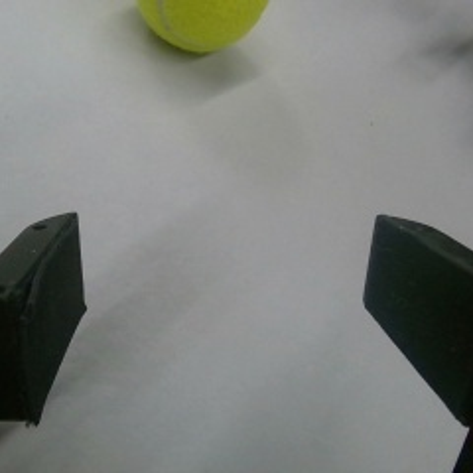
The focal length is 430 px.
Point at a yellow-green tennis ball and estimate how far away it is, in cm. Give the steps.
Position in the image: (200, 24)
Endpoints: (150, 26), (253, 26)
Apparent span = 253 − 150 = 103 px
Real span ≈ 4.7 cm
Distance from the camera = focal length × real span ÷ apparent span = 430 × 4.7 ÷ 103 = 19.6 cm
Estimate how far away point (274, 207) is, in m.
0.189
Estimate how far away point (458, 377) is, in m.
0.075
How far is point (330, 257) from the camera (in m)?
0.186
